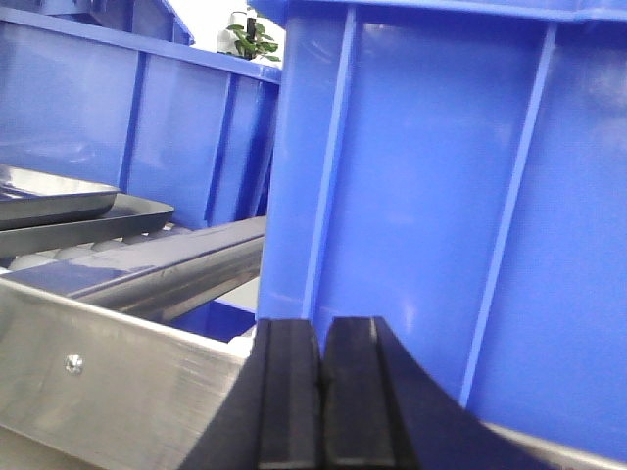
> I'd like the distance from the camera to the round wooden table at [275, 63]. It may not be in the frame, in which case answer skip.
skip
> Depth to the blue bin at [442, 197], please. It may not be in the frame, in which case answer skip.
Depth: 18.7cm.
